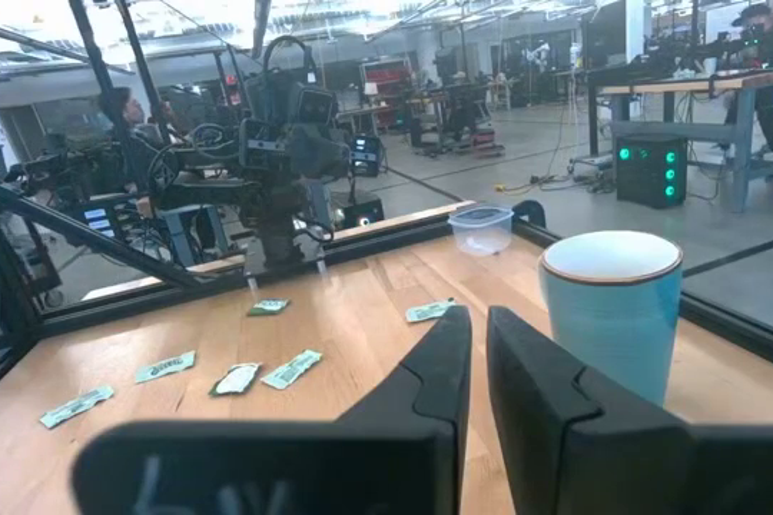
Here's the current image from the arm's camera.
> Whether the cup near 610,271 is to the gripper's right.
yep
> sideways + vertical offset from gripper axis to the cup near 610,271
108 mm to the right, 61 mm down
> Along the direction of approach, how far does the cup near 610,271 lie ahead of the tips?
188 mm
